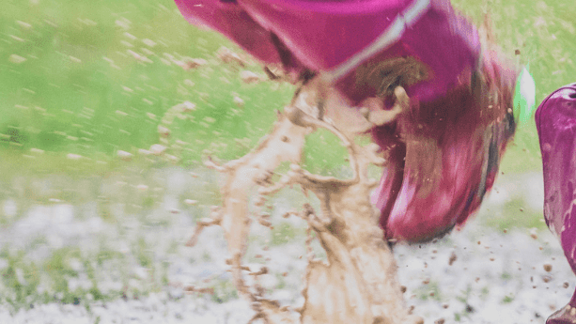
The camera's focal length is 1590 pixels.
Question: I want to know how far the pink rubber boot at (445, 155) is from the camera. Roughly is fine.
Answer: 5 ft or so.

